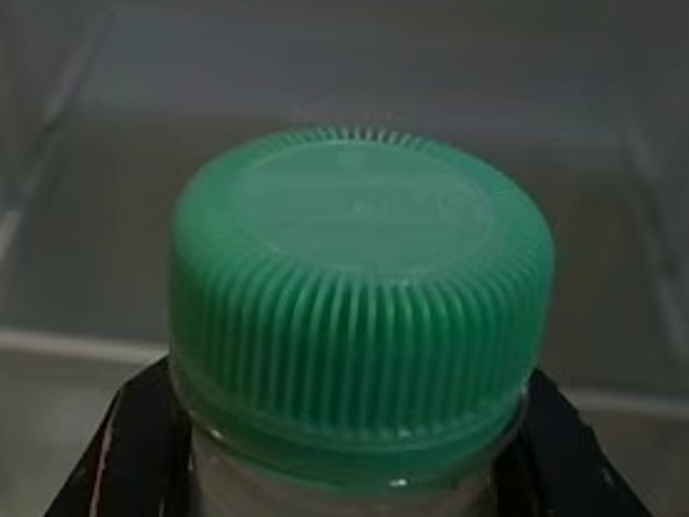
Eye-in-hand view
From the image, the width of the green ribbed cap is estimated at 2.7 centimeters.
